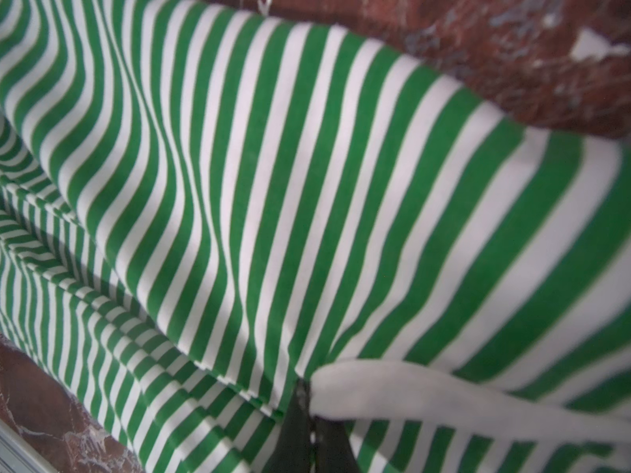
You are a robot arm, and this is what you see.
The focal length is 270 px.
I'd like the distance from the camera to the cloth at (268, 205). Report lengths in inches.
3.3 inches.
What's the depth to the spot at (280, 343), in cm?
9.8 centimeters.
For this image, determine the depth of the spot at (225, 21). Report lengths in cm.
7.5 centimeters.
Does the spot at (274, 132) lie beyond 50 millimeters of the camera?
Yes.
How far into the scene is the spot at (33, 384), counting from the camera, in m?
0.178 meters.
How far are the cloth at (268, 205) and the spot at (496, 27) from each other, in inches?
2.8 inches.
